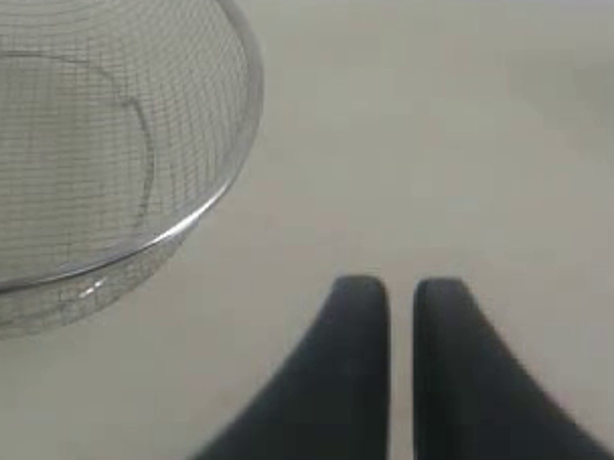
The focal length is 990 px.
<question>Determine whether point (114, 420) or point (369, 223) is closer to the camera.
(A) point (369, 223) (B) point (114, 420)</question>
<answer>(B)</answer>
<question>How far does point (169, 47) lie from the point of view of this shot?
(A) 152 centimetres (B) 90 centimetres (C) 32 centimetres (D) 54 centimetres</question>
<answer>(D)</answer>
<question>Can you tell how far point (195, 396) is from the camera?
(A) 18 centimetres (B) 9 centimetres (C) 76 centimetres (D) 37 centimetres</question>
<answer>(D)</answer>
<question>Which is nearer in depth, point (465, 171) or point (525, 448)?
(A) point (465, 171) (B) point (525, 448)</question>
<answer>(B)</answer>
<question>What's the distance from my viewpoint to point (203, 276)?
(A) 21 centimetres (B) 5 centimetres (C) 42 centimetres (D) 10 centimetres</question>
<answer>(C)</answer>
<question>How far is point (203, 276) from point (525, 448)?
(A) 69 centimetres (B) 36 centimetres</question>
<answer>(B)</answer>
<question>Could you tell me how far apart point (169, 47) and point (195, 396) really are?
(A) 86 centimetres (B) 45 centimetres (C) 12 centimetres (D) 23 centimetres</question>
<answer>(D)</answer>
